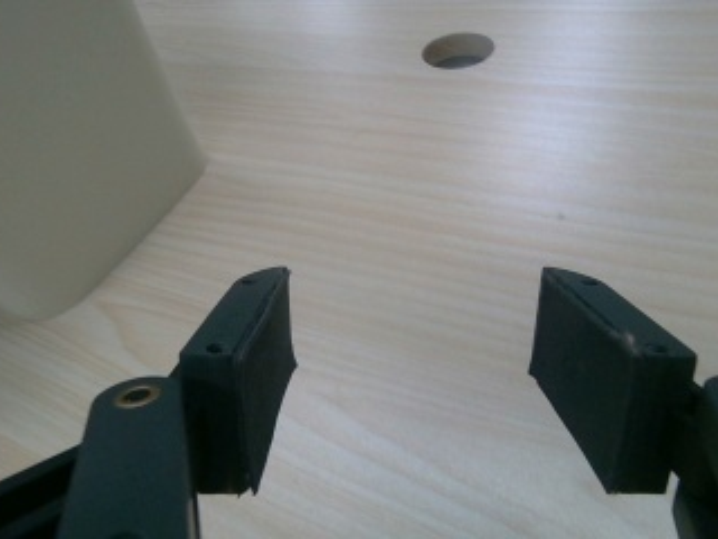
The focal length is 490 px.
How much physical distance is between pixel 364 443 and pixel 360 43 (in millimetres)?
308

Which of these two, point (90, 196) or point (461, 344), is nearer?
point (461, 344)

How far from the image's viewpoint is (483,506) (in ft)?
0.524

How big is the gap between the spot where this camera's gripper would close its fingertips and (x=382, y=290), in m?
0.111

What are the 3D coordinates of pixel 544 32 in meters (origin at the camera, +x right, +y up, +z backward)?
(0.129, 0.165, -0.335)

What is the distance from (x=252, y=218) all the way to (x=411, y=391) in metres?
0.137

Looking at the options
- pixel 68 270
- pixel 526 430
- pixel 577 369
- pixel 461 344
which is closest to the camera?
pixel 577 369

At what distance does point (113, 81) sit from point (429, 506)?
22.9cm

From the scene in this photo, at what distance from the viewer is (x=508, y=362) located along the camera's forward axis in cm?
18.9

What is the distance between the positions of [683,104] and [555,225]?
0.377 feet

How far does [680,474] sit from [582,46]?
0.319 m

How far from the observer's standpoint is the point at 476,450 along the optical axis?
0.171 metres

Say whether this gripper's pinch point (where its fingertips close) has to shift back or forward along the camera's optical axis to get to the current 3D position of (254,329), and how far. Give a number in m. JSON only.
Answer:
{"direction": "back", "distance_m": 0.034}

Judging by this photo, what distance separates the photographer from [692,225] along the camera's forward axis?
0.211 metres

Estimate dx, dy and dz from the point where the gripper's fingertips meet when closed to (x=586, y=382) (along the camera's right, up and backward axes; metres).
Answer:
(0.027, -0.012, 0.032)

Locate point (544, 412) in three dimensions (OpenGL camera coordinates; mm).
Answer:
(67, -52, -175)

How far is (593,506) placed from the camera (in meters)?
0.153

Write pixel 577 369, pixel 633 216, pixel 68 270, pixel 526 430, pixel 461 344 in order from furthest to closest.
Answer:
pixel 68 270
pixel 633 216
pixel 461 344
pixel 526 430
pixel 577 369

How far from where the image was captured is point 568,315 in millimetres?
86

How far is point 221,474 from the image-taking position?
73 millimetres

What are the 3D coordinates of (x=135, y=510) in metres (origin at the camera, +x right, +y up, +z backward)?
(-0.022, -0.024, -0.048)

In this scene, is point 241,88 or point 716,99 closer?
point 716,99

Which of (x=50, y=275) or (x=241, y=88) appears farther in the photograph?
(x=241, y=88)

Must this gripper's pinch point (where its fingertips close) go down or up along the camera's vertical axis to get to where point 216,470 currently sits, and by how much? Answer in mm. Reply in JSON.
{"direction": "down", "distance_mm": 23}

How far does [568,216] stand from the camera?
228 mm

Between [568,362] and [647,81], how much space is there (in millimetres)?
264

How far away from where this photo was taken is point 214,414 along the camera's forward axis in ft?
0.232
